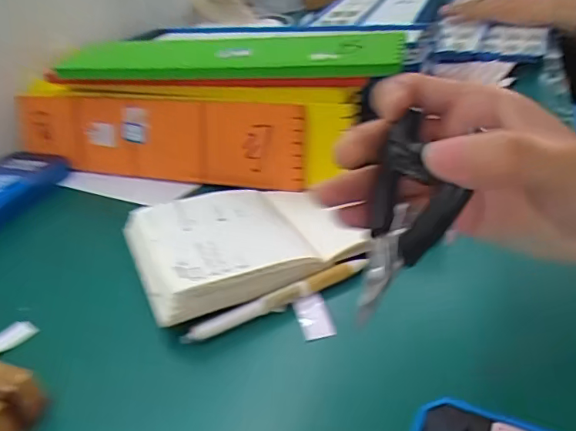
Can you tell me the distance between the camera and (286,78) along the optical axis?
45.9 centimetres

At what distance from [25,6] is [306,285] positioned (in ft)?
2.271

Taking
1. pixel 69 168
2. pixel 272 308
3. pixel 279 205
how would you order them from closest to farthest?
1. pixel 272 308
2. pixel 279 205
3. pixel 69 168

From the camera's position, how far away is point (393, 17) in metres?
0.961

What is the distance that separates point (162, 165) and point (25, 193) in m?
0.143

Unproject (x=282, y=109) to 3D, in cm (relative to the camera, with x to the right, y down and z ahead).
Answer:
(-0.5, -9.8, 46.0)

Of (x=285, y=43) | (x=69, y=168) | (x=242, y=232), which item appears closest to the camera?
(x=242, y=232)

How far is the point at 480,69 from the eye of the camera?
2.222 feet

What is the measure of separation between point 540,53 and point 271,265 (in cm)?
55.6

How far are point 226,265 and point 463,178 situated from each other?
20.6 centimetres

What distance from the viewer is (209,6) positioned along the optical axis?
95.0 cm

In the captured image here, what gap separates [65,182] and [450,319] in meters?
0.442

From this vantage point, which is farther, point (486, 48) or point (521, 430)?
point (486, 48)

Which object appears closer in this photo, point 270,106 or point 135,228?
point 135,228

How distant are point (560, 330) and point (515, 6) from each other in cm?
74.3

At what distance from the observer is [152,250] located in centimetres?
37.2

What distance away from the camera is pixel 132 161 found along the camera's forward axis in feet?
1.801

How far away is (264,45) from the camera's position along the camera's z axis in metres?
0.496

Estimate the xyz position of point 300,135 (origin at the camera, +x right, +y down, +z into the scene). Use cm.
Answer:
(1.2, -7.4, 46.3)

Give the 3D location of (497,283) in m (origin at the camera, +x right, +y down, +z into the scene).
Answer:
(0.138, 0.045, 0.327)

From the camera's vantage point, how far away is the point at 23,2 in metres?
0.763

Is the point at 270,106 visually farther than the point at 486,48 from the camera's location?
No

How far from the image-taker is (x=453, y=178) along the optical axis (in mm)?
180
